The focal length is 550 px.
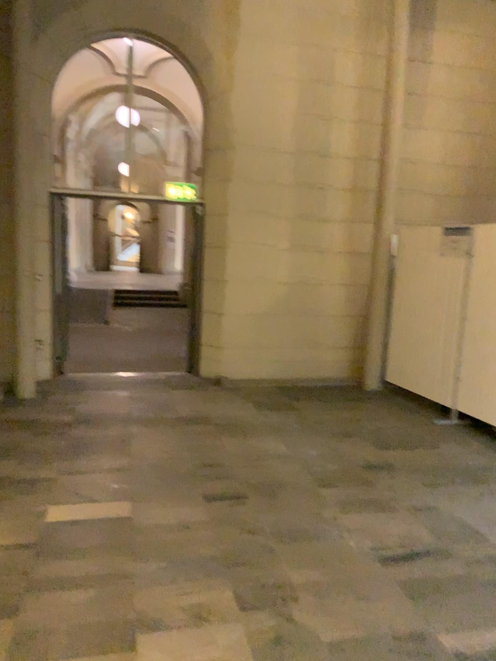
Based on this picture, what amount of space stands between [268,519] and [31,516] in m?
1.40

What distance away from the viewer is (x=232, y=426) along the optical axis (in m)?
4.94

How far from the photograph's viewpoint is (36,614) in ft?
7.77

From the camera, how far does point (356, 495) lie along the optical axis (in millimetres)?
3686

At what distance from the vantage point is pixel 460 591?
2.68 metres

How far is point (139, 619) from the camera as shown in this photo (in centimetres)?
236

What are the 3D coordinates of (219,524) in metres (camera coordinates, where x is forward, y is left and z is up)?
(3.22, 0.16, -1.18)

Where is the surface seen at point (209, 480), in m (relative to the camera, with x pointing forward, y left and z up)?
(3.82, 0.26, -1.10)

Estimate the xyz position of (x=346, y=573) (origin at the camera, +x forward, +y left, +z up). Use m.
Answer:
(2.79, -0.50, -1.27)

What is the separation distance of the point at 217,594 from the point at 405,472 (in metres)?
2.04

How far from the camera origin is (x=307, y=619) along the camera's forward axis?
2414 millimetres

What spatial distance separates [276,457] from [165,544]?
1502mm

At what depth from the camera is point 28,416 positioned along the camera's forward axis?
495cm

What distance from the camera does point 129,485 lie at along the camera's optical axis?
3668 millimetres

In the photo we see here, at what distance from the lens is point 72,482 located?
367cm
